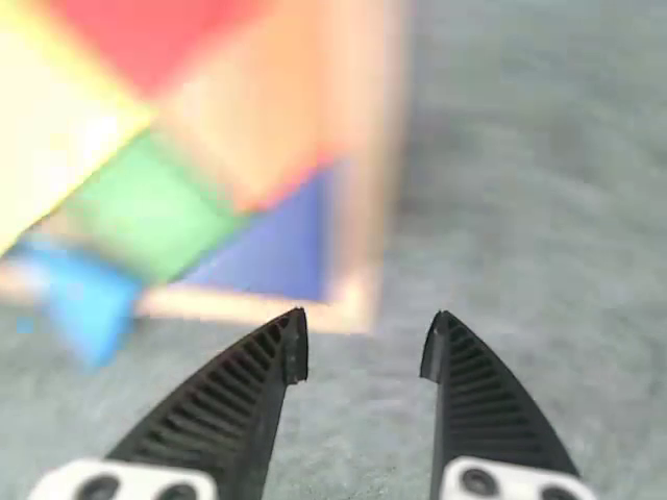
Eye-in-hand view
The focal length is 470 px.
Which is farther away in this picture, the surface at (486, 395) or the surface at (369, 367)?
the surface at (369, 367)
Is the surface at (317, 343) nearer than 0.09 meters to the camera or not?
no
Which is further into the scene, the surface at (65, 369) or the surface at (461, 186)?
the surface at (65, 369)
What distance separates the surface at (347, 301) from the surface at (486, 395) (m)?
0.061 meters
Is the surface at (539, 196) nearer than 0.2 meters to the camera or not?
yes
